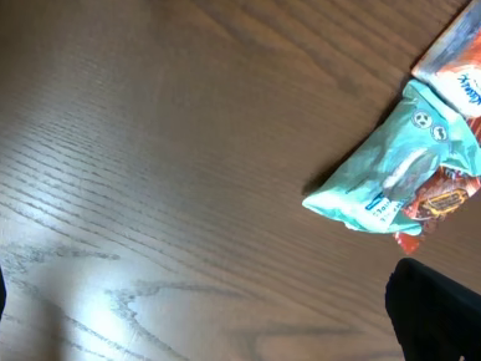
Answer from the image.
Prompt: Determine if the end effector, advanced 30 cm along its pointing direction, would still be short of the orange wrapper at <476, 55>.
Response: no

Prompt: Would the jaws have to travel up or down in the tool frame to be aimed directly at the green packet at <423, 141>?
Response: down

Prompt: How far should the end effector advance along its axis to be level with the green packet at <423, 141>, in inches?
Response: approx. 7.1 in

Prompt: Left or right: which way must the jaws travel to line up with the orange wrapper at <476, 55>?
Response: right

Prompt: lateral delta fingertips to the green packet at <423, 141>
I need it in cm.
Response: right: 16.2 cm

